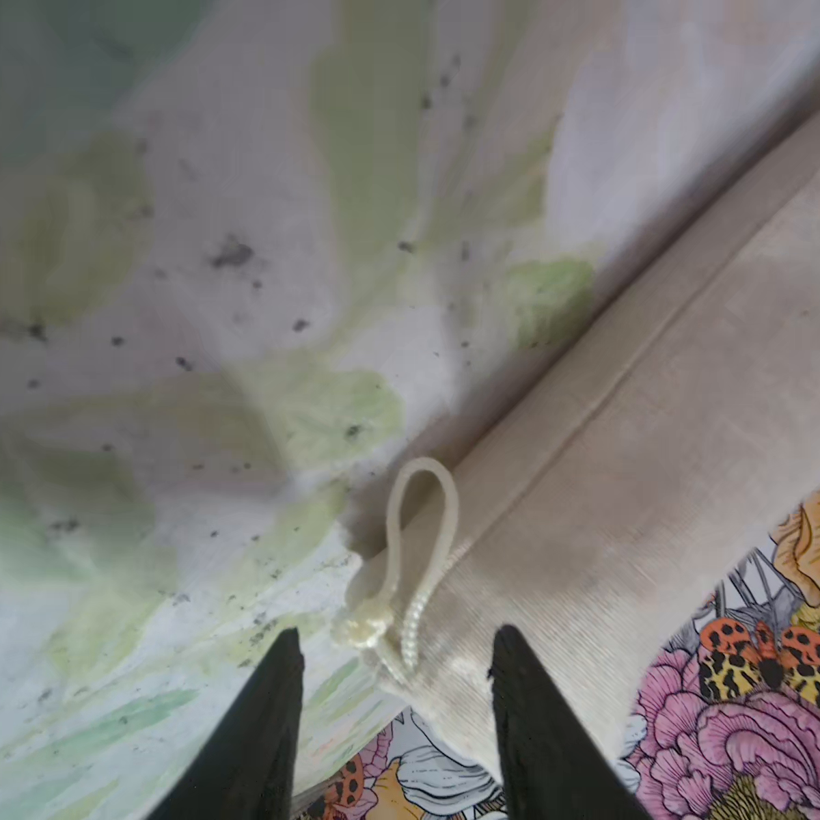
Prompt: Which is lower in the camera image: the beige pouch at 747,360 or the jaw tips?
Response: the jaw tips

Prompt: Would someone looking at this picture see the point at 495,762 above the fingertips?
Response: no

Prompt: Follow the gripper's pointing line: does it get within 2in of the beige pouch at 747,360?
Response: no

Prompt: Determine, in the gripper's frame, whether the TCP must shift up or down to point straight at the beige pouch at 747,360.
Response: up

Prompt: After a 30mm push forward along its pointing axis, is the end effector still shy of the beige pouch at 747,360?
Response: yes

